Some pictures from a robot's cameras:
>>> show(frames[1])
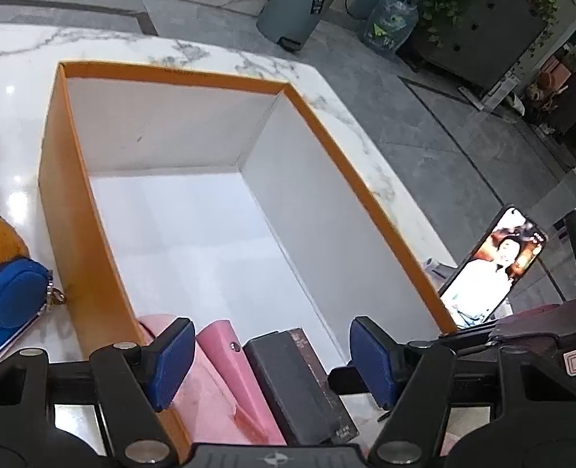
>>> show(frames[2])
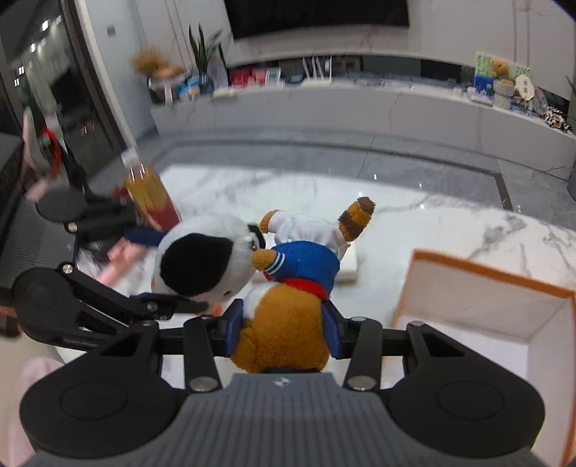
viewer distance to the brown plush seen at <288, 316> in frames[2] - 12 centimetres
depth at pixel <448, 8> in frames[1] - 228 centimetres
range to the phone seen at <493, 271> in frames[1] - 39 centimetres
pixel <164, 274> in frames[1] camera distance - 32 centimetres
